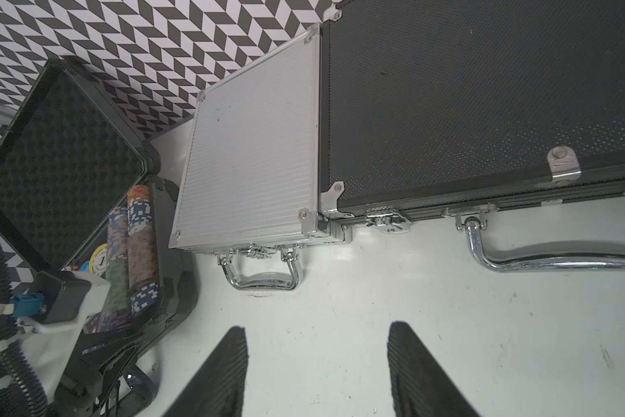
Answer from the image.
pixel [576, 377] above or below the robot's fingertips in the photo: below
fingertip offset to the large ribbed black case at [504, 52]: 14.0cm to the right, 7.4cm up, 13.3cm forward
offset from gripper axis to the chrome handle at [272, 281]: 1.4cm to the left, 12.5cm down
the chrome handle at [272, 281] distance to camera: 27.7cm
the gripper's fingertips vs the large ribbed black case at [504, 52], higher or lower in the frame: lower
